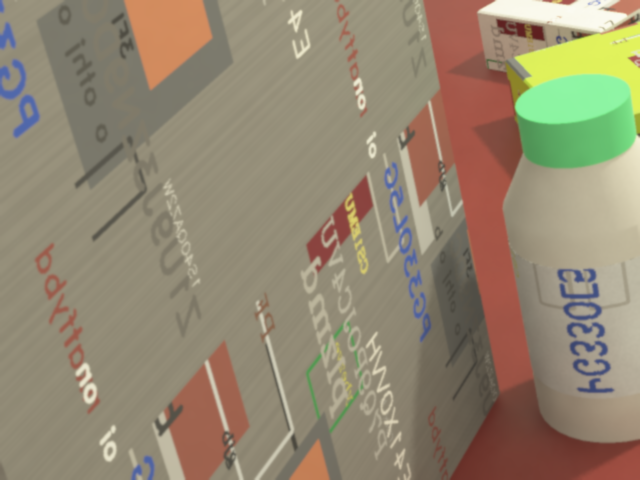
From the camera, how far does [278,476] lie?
34.8 cm

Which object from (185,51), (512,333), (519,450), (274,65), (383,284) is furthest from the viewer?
(512,333)

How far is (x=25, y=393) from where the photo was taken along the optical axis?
270 millimetres

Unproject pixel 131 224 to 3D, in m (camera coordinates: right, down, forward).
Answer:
(-0.036, -0.003, 0.296)

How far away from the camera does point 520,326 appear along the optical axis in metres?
0.495

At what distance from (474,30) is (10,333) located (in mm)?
493

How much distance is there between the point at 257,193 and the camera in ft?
1.103

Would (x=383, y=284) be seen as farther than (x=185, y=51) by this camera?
Yes

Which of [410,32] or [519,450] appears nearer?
[410,32]

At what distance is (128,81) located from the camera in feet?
0.962

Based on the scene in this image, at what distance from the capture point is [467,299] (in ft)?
1.443

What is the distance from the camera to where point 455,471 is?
43.7 cm

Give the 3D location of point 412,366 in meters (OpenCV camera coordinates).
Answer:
(0.024, 0.033, 0.409)

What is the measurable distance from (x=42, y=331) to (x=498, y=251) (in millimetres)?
290

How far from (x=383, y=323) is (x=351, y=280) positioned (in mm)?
21

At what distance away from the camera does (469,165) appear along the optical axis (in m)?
0.605

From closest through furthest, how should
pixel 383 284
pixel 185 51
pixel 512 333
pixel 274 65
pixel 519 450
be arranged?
pixel 185 51
pixel 274 65
pixel 383 284
pixel 519 450
pixel 512 333

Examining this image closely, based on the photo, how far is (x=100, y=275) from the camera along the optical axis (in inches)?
11.32

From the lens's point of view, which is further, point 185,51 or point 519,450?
point 519,450

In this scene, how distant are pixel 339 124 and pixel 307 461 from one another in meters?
0.079

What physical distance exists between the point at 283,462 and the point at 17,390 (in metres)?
0.096

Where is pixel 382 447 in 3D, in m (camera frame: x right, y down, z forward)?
(0.016, 0.052, 0.395)

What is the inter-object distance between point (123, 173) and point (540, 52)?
35.1 cm
